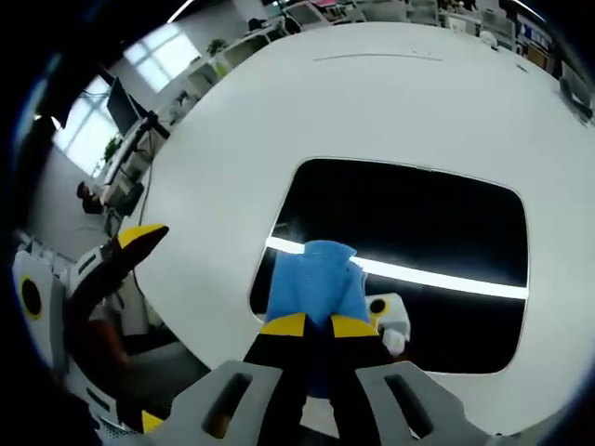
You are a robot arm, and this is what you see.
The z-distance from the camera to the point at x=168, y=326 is 7 inches.
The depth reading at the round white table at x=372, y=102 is 8 inches.
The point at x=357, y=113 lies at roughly 8 inches from the camera.
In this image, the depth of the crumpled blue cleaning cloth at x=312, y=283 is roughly 4 inches.
